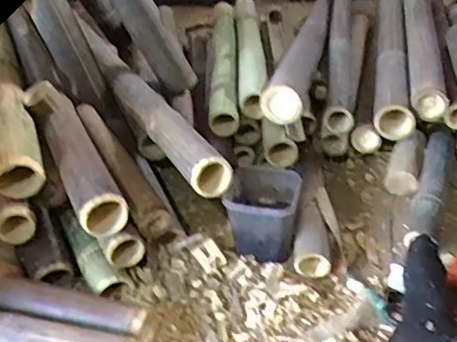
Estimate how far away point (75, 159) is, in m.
0.904
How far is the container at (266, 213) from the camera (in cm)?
94.2
